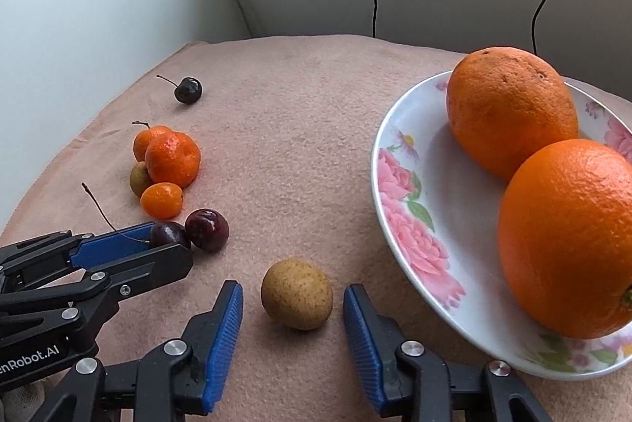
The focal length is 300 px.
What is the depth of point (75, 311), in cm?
8.4
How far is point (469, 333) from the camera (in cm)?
7.5
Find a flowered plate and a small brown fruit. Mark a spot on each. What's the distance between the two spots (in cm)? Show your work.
Flowered plate: at (406, 209), depth: about 11.6 cm
Small brown fruit: at (297, 301), depth: about 10.8 cm
Difference in the image plane: about 5.6 cm
Depth difference = 11.6 - 10.8 = 0.8 cm
Total distance = sqrt(difference in the image plane^2 + depth difference^2) = sqrt(5.6^2 + 0.8^2) = 5.7 cm
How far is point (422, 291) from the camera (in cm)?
8.8
